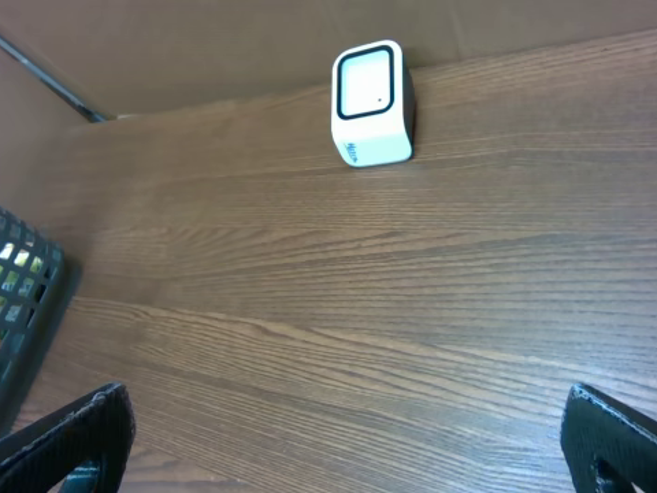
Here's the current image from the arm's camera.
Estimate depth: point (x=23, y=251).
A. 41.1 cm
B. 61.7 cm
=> B
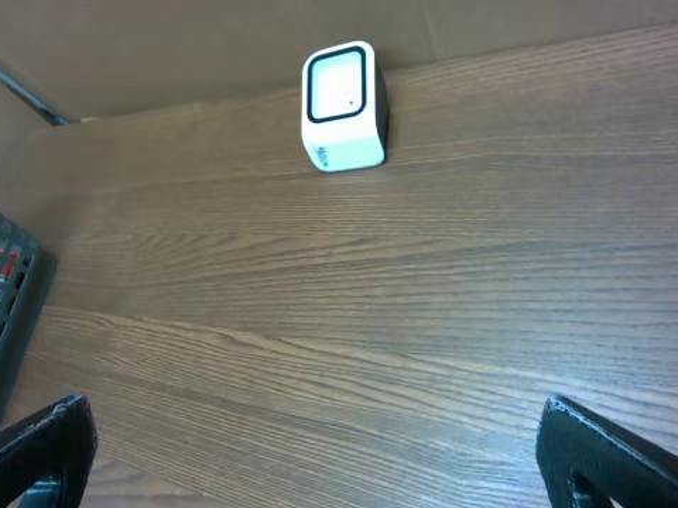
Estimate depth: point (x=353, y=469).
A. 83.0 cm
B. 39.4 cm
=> B
